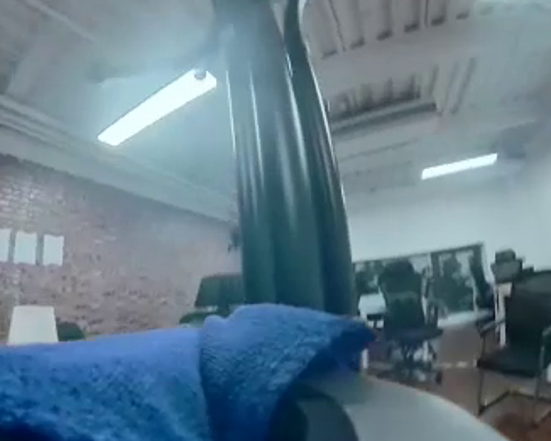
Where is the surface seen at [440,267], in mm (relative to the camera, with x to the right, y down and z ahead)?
(3104, 869, 4589)

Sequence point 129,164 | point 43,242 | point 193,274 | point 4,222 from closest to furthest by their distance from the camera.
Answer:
1. point 4,222
2. point 43,242
3. point 129,164
4. point 193,274

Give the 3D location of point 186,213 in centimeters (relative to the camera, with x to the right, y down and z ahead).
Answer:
(-150.6, -11.4, 417.0)

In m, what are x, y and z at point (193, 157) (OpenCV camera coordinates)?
(-1.213, -0.957, 3.638)

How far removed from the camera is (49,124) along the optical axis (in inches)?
64.28

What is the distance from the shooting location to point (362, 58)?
2047mm

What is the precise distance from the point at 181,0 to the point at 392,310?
11.269ft

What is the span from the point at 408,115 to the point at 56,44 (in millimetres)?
3343

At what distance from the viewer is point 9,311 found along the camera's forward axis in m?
1.42

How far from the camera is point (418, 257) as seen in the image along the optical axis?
4696 millimetres

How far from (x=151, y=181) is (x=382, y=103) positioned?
3.23 m

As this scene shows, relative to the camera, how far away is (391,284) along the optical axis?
117.59 inches

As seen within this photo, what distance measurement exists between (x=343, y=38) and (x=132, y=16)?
1708 millimetres

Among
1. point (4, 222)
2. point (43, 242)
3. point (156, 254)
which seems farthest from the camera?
point (156, 254)

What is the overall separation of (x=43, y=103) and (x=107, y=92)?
0.74 meters

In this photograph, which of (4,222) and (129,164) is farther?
(129,164)

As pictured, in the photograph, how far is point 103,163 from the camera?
8.561 feet

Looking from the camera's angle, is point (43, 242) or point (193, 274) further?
point (193, 274)

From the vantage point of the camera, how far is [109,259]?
2.59 m

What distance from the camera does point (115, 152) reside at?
2438 mm

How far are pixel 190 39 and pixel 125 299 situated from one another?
9.705 ft

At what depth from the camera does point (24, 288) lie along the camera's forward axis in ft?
5.24

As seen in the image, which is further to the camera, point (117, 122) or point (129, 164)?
point (129, 164)
